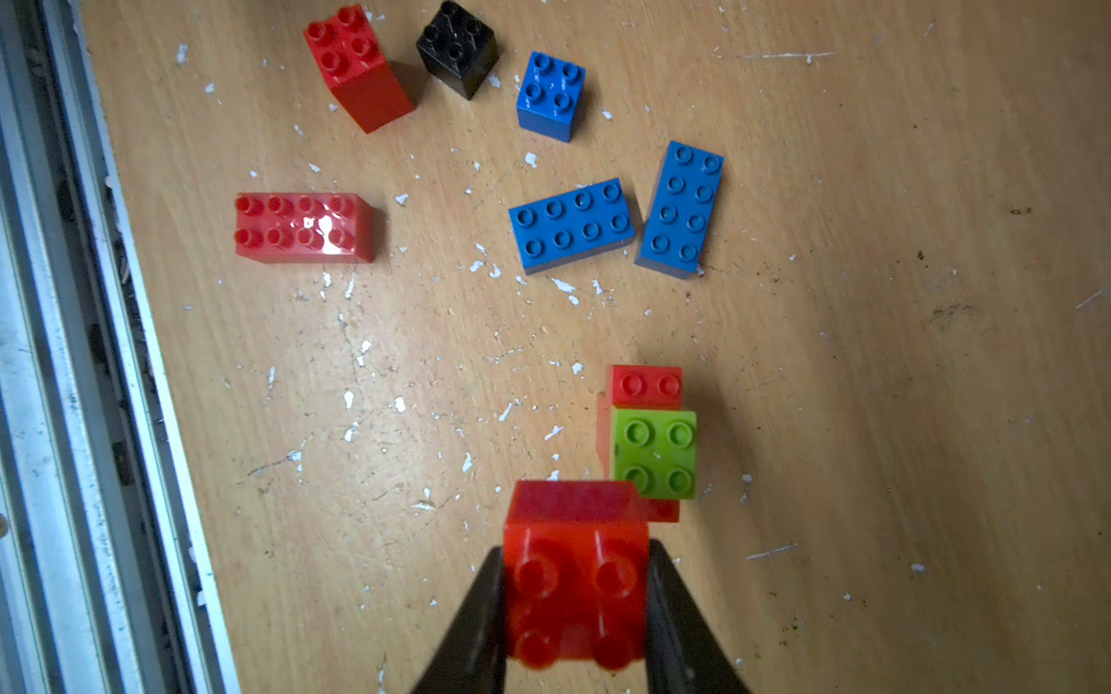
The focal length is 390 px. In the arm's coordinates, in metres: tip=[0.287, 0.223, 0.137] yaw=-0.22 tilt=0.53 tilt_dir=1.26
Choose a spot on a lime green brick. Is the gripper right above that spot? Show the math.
Lime green brick: pixel (654, 449)
Spot straight below the gripper: (564, 566)
Error right in the image ≈ 0.036 m
Error up in the image ≈ 0.016 m
Image right, in the arm's axes = (cos(yaw), sin(yaw)) = (cos(-0.22), sin(-0.22)) = (0.976, -0.218)
Image up, in the arm's axes = (-sin(yaw), cos(yaw)) = (0.218, 0.976)
Move = error right × image right + error up × image up = 0.036 × (0.976, -0.218) + 0.016 × (0.218, 0.976) = (0.039, 0.008) m
New position = tip + move = (0.287, 0.223) + (0.039, 0.008) = (0.326, 0.231) m
Length of the move = √(0.039² + 0.008²) = 0.040 m
Lined up (within 0.02 m)? 0.040 ≥ 0.02, so no
